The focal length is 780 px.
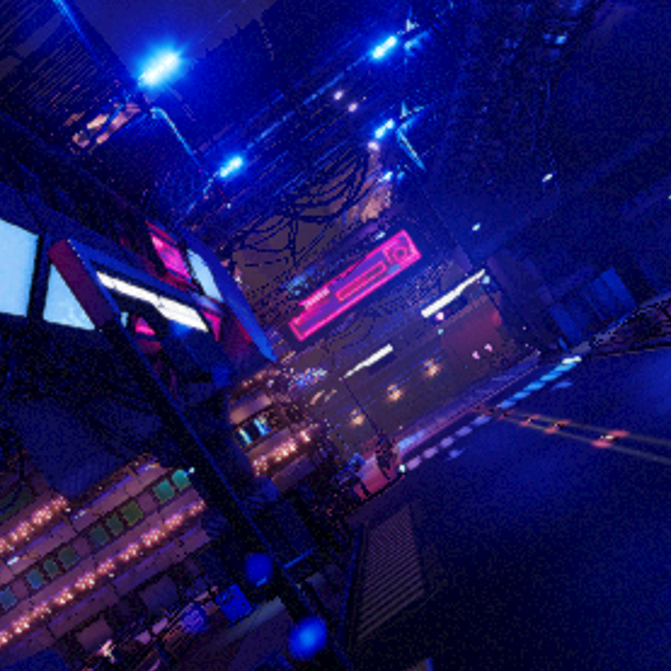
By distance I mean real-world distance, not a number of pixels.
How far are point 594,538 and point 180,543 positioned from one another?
33.4m

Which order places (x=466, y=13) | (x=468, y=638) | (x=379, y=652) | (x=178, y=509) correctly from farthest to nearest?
(x=178, y=509) → (x=466, y=13) → (x=379, y=652) → (x=468, y=638)

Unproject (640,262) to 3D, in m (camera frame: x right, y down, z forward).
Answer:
(16.67, -3.54, 47.19)

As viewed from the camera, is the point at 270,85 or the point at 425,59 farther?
the point at 270,85

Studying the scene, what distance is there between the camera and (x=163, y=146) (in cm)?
2113

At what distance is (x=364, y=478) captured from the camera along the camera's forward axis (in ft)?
161

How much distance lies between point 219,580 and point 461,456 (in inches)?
475

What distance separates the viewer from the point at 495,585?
48.0ft

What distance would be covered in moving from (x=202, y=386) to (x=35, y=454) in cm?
776

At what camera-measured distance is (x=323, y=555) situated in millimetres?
27712

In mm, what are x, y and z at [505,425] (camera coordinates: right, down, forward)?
(7236, 4198, 35081)

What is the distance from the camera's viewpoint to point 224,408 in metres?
29.7

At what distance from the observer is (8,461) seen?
1268 inches

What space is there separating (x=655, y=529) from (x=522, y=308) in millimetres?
55635

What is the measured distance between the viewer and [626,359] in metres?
32.1

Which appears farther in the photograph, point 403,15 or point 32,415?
point 403,15

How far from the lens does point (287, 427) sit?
1813 inches

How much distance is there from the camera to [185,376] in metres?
10.2

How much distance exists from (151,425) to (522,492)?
14.0 m

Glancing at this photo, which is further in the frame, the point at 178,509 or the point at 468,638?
the point at 178,509

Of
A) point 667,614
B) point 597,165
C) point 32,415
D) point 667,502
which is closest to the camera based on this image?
point 667,614

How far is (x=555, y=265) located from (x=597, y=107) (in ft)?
28.5

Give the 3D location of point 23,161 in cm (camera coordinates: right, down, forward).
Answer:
(-674, -363, 1660)
